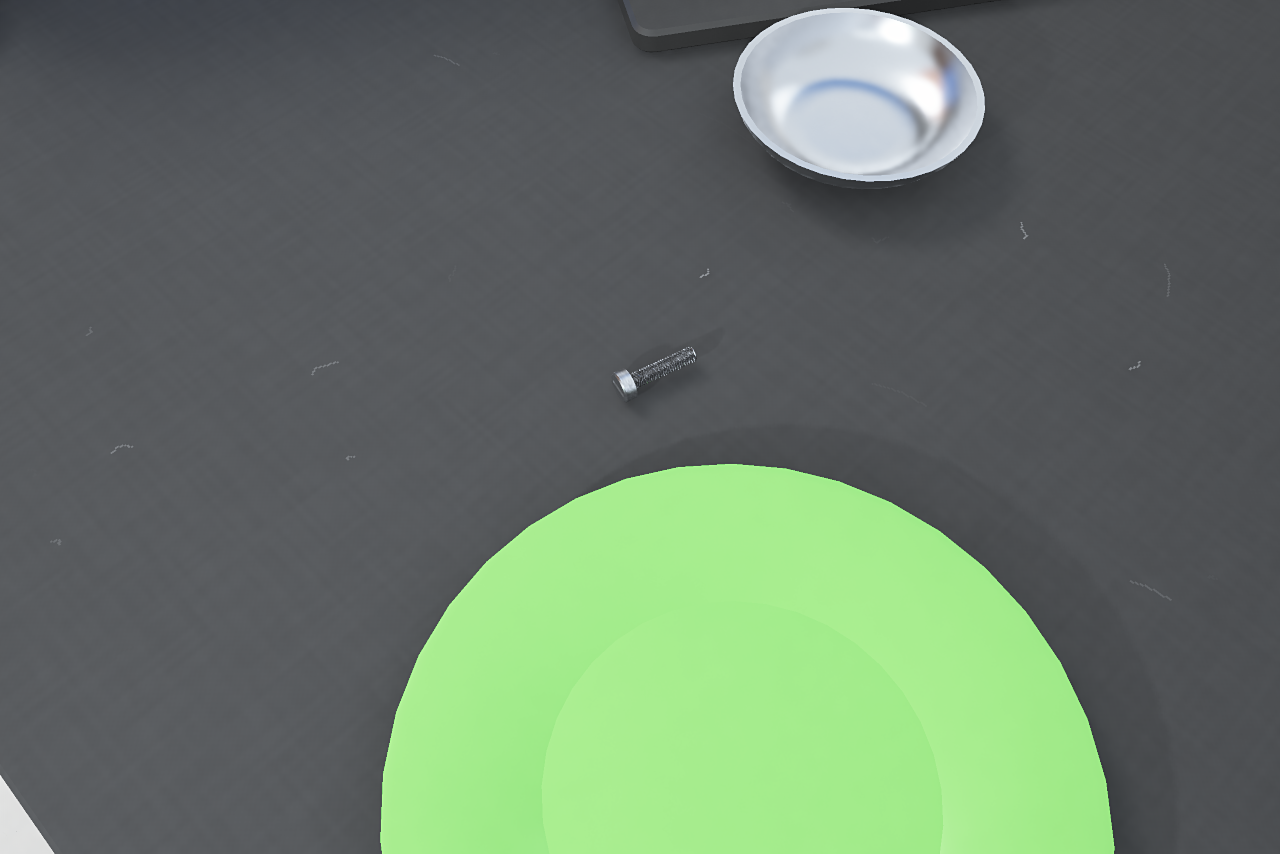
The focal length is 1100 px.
In terms of distance to the camera, which is greater: the bolt at (649, 373) or the bowl at (858, 97)?
A: the bolt
B: the bowl
B
In terms of distance to the camera, which is greater: point (163, 197) or point (966, 562)?
A: point (966, 562)
B: point (163, 197)
B
In terms of distance to the camera, which is greater: point (797, 410) or point (712, 837)?
A: point (797, 410)
B: point (712, 837)
A
In terms of distance to the camera, which is greater: point (838, 180) or point (685, 8)?
A: point (838, 180)
B: point (685, 8)
B
What's the depth of point (730, 22) in this frame?
A: 103.9 centimetres
B: 48.3 centimetres
B
